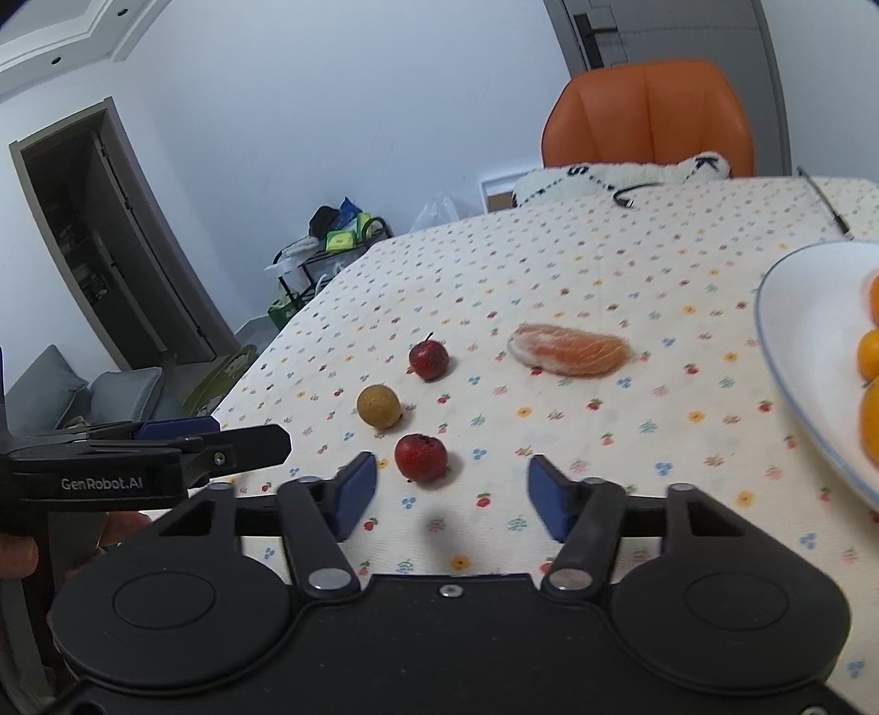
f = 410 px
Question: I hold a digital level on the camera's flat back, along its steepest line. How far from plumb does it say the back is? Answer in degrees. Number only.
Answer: 32

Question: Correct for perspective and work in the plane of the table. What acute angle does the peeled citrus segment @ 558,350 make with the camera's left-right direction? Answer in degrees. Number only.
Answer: 30

